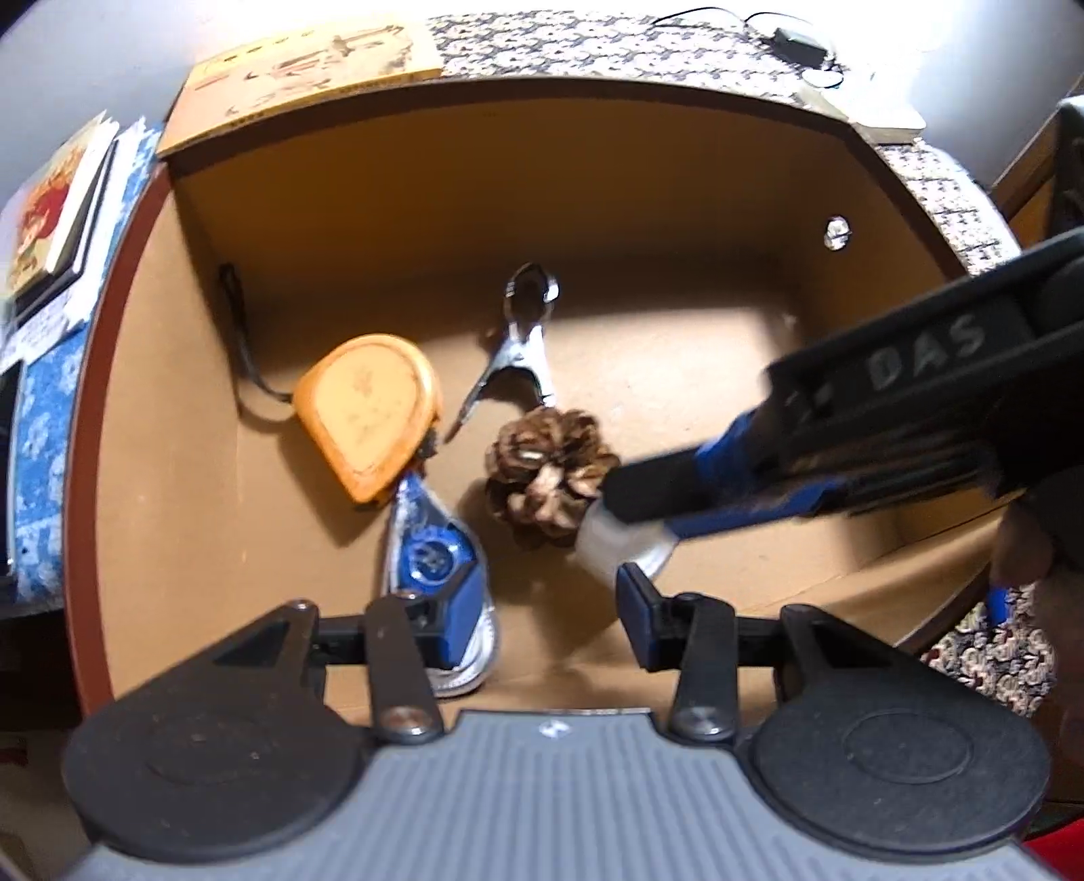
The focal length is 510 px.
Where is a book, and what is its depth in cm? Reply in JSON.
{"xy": [272, 74], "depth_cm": 29.5}
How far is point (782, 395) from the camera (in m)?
0.079
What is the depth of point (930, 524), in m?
0.196
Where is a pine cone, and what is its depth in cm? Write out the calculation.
Pixel: (547, 463)
Edge pixels: (511, 525), (581, 410)
Apparent size = sqrt((581 - 511)**2 + (525 - 410)**2) = 135 px
Actual size ~ 4.7 cm
Depth = focal length * actual size / apparent size = 510 * 4.7 / 135 = 17.8 cm
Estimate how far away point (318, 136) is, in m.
0.145
